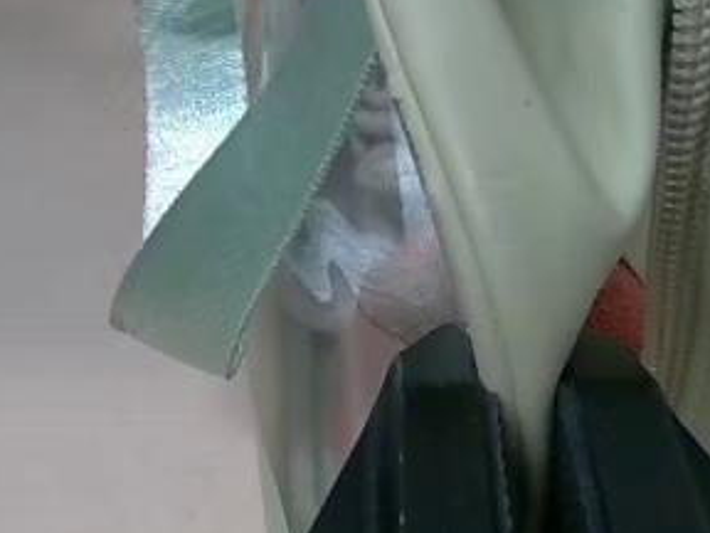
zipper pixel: 693,77
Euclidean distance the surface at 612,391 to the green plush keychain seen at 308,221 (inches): Can't see any green plush keychain
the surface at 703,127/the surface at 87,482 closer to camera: surface at 703,127
